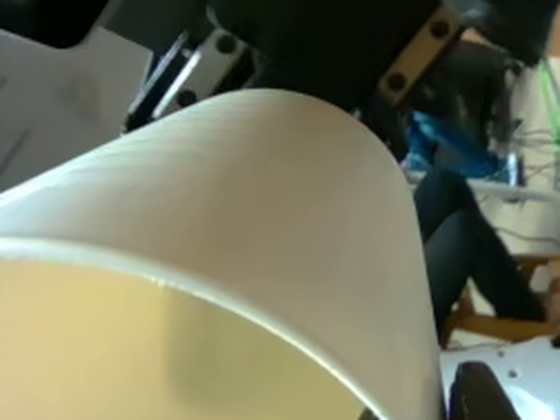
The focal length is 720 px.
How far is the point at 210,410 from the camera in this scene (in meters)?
0.135

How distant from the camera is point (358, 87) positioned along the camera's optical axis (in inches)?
8.02

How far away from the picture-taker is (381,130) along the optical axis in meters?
0.199

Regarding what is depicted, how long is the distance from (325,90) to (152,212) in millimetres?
134

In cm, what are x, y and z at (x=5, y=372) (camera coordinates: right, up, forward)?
(-3.8, -2.3, 11.6)

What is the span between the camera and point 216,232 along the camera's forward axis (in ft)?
0.250

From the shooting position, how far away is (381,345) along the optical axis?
3.00 inches

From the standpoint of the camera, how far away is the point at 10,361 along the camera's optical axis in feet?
0.383

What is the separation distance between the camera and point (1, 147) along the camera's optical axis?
4.110 m

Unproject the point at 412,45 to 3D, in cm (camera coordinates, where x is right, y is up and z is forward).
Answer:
(3.7, 4.6, 19.7)

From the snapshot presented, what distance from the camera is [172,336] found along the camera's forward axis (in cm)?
13.9

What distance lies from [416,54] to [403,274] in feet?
0.388

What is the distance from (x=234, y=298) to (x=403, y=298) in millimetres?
29

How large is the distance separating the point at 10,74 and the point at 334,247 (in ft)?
13.267

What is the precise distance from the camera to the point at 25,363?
11.9cm

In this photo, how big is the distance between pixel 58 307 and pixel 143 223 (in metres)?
0.056

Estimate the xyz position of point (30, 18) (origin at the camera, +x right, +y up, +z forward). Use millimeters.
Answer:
(-58, 46, 185)
